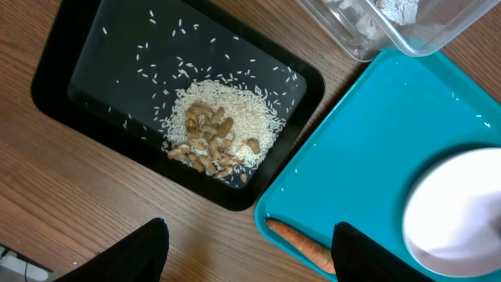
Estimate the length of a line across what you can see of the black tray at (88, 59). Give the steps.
Physical size: about 29.1 cm
Opposite edges: (55, 20), (292, 144)
Size in pixels = sqrt((292 - 55)^2 + (144 - 20)^2) = 267 px
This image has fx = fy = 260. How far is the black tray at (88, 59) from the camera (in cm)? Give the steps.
Depth = focal length * physical size / size in pixels = 260 * 29.1 / 267 = 28.3 cm
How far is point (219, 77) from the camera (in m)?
0.298
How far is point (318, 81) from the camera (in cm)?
29.8
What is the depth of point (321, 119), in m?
0.312
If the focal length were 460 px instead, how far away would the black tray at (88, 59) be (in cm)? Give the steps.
Depth = focal length * physical size / size in pixels = 460 * 29.1 / 267 = 50.1 cm
